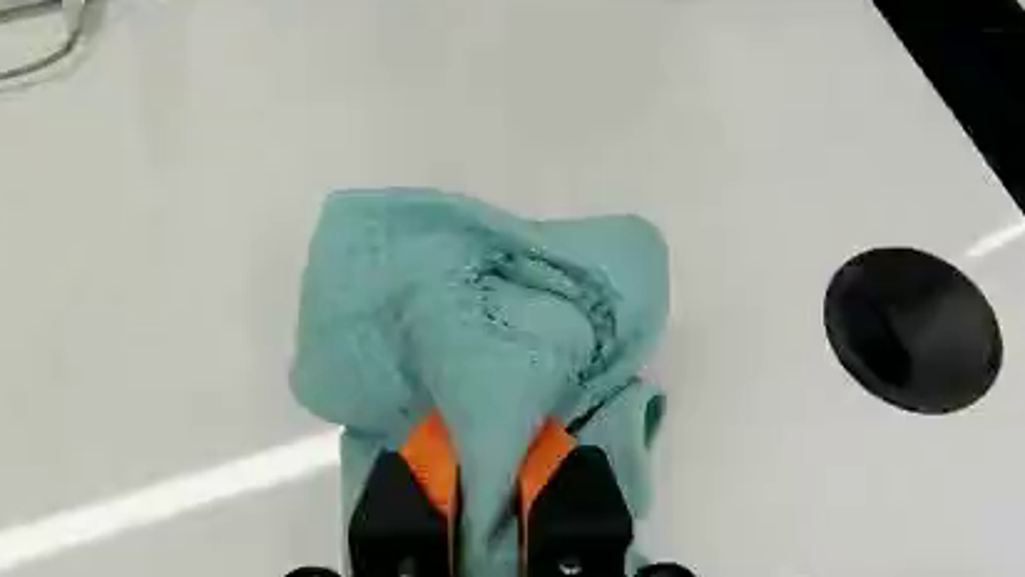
Q1. The round black grommet is fixed. To meet it, should the green towel at (481, 314) go farther from the camera or closer to the camera? Reply with one of those two words.
A1. farther

Q2. Must the round black grommet go left or right to be in the horizontal centre of the picture?
A2. left

Q3. Keeping the round black grommet where it is, which way must the green towel at (481, 314) be moved to reach it, right or left?
A3. right

Q4. Is the round black grommet less broad than 46 millimetres? Return a boolean.
A4. false

